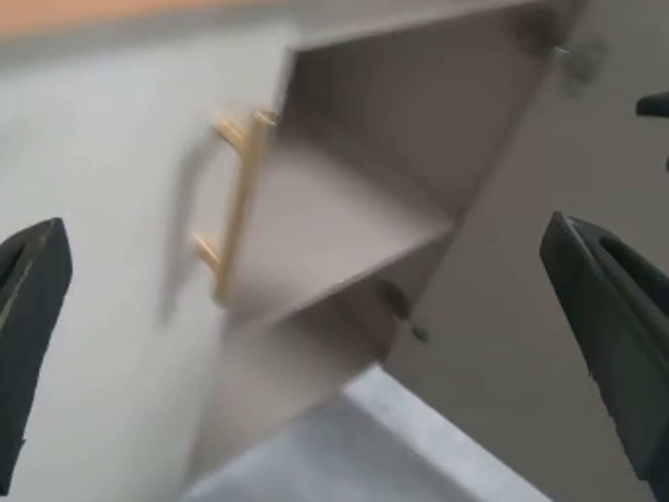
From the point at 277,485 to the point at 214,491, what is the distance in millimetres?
92

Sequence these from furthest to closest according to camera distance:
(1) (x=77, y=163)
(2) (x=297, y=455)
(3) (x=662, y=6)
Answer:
1. (2) (x=297, y=455)
2. (3) (x=662, y=6)
3. (1) (x=77, y=163)

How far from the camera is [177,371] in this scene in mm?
495

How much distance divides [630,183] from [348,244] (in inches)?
11.37

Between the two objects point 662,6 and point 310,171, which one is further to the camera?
point 310,171

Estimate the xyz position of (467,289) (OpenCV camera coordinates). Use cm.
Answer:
(16.5, 4.9, 82.9)

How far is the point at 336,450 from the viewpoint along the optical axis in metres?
0.986

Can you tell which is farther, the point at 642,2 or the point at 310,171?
the point at 310,171

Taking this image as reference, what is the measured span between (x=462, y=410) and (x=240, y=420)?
314mm

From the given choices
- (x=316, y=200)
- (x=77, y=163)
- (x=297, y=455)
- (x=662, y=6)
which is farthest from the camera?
(x=297, y=455)

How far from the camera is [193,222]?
37.0cm

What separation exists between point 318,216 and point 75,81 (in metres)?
0.516

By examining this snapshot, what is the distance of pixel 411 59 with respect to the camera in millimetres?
770

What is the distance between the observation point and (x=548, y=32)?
64.8cm

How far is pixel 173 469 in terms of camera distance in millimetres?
657

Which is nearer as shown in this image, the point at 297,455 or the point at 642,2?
the point at 642,2

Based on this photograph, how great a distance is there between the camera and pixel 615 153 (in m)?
0.654

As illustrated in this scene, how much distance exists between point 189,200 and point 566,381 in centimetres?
60.3

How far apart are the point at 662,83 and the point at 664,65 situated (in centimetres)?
1.5

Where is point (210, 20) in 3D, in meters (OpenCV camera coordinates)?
(-0.053, -0.099, 0.270)

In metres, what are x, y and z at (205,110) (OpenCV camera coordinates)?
(-0.064, -0.069, 0.308)

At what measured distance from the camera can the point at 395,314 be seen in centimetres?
93.3

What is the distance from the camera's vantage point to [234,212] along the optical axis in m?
0.367
